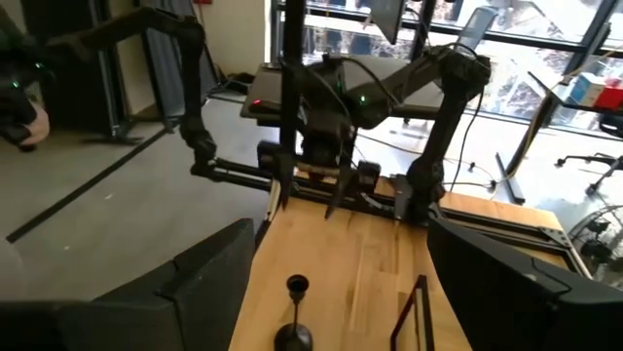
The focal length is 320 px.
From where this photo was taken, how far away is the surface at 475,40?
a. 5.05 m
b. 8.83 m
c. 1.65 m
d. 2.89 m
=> d.
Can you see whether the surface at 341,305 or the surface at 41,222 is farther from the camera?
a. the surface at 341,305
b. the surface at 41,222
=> b.
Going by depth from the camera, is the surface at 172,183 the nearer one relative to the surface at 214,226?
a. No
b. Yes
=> a.
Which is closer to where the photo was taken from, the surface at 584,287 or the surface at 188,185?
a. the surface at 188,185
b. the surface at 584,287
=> b.
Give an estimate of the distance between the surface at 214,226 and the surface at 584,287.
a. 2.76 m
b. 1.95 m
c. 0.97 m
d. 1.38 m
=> b.
